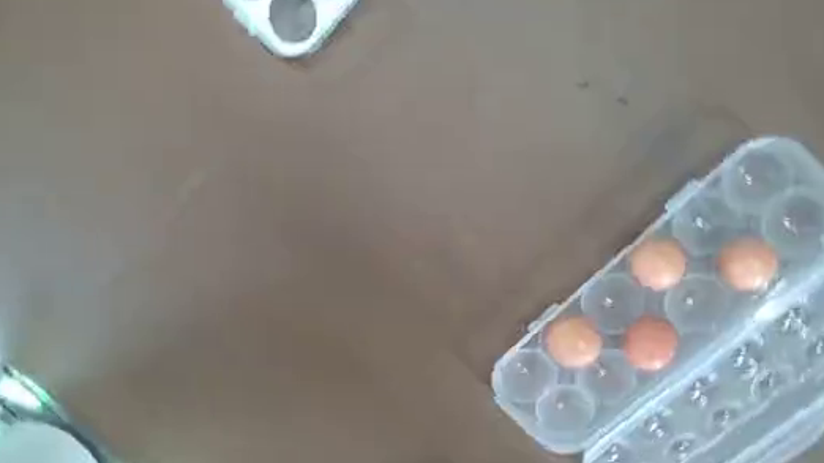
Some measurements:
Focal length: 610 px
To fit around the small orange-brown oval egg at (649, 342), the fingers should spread 40 mm.
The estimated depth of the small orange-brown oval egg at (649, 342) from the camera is 497 mm.
